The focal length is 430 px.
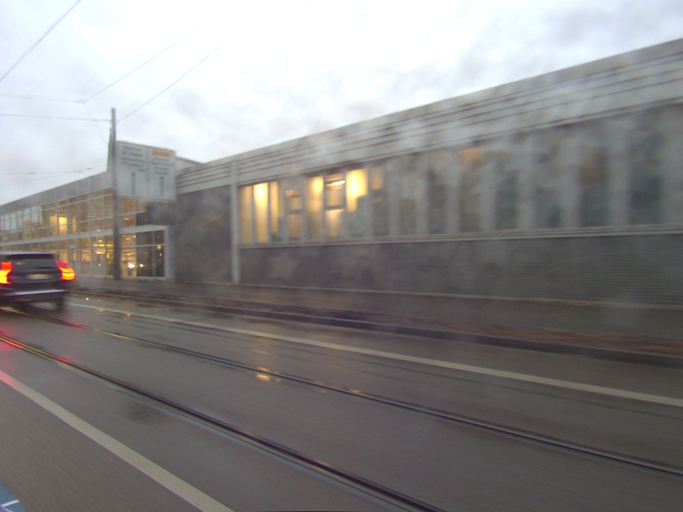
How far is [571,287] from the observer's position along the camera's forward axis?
11285 millimetres

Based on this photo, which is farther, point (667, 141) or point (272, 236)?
point (272, 236)

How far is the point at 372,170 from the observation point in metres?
15.0

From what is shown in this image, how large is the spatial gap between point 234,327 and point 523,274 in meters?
12.6

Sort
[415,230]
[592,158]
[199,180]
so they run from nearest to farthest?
[592,158] → [415,230] → [199,180]

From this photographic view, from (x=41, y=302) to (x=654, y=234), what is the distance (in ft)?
48.7

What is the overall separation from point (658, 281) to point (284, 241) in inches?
478

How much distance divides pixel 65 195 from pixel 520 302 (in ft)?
110

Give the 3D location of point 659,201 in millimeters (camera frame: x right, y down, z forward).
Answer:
(7267, -1228, 10295)

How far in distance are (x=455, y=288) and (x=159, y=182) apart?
1549 cm

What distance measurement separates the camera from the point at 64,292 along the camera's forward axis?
10779mm

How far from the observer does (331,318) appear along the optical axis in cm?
1012

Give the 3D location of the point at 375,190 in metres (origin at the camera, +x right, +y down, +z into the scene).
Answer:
(1.14, -2.21, 14.86)

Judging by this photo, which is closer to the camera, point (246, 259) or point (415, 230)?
point (415, 230)

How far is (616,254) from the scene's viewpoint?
35.2 feet

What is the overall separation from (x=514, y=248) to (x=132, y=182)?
17056 mm

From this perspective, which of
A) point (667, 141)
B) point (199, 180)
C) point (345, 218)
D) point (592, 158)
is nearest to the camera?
point (667, 141)

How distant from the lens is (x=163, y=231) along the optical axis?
23055 mm

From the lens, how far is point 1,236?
4261 cm

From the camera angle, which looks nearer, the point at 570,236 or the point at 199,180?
the point at 570,236

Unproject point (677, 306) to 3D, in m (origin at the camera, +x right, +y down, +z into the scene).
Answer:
(7.47, 1.11, 10.04)

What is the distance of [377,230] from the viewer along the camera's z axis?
15.0 meters

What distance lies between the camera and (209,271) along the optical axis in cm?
2067
